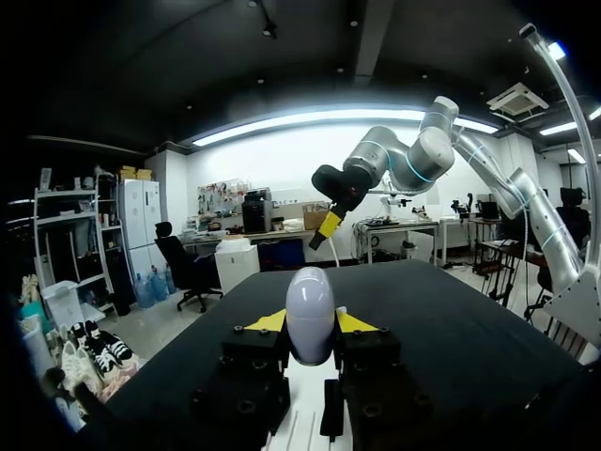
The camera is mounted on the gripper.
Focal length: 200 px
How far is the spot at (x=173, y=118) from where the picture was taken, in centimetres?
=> It's roughly 260.8 centimetres from the lens.
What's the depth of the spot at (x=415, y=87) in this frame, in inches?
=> It's 90.2 inches away.
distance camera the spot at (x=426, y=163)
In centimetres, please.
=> That's 34.6 centimetres.
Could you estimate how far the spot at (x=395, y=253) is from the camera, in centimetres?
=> Maybe 306.2 centimetres.
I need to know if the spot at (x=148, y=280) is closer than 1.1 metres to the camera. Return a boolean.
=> false
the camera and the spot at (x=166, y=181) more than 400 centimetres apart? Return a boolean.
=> false
